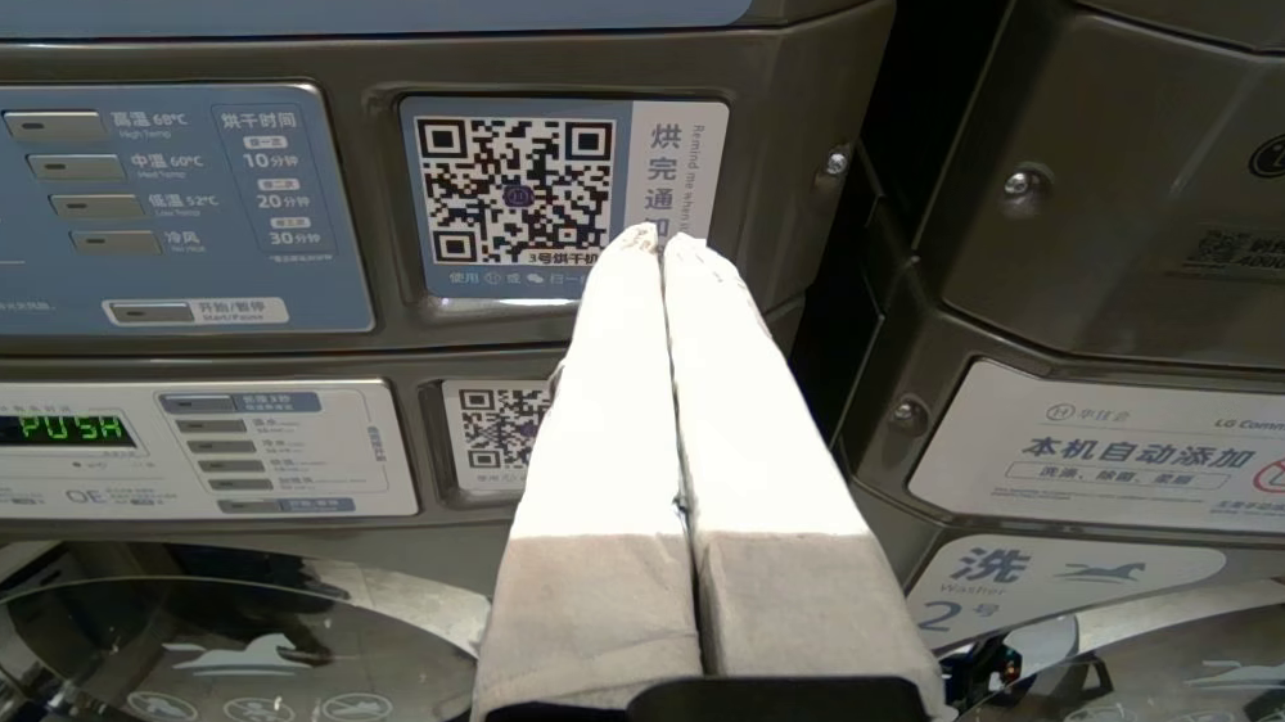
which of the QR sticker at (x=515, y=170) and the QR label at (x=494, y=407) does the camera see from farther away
The QR label
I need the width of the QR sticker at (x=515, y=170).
6.0 centimeters
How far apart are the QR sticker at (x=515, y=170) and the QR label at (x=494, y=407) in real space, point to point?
12.5 centimeters
